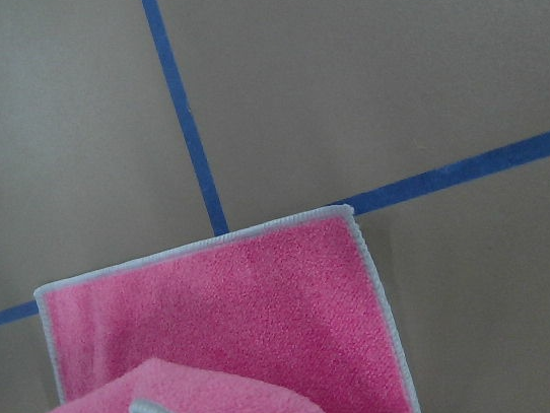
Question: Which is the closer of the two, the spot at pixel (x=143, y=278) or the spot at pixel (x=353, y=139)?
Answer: The spot at pixel (x=353, y=139).

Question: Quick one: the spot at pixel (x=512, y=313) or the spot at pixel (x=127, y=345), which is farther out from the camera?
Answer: The spot at pixel (x=127, y=345).

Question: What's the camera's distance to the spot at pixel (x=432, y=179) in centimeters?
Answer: 22.5 cm.

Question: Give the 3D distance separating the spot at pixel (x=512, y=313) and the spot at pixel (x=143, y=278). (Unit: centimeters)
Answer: 20.4 cm.

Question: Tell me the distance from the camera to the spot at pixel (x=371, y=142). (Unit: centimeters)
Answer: 23.5 cm.

